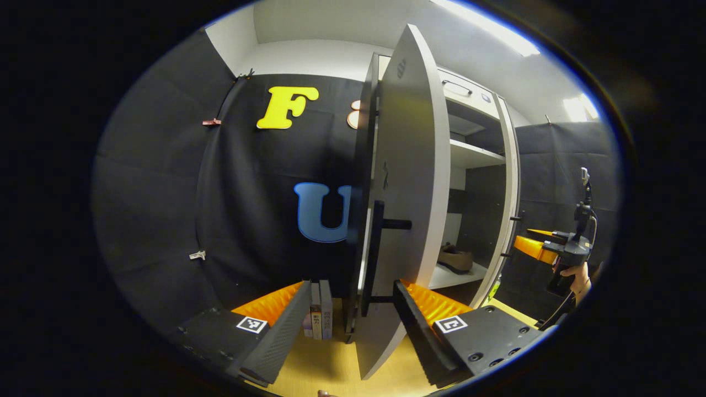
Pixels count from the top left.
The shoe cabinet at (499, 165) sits forty-seven centimetres from the camera.
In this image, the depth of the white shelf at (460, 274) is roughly forty-five centimetres.
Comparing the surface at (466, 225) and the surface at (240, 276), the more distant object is the surface at (240, 276).
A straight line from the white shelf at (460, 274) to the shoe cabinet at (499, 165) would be forty-six centimetres long.
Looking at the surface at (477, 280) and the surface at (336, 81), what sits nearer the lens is the surface at (477, 280).
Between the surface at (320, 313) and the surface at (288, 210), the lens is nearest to the surface at (320, 313).
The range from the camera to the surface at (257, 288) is seventy-eight centimetres.
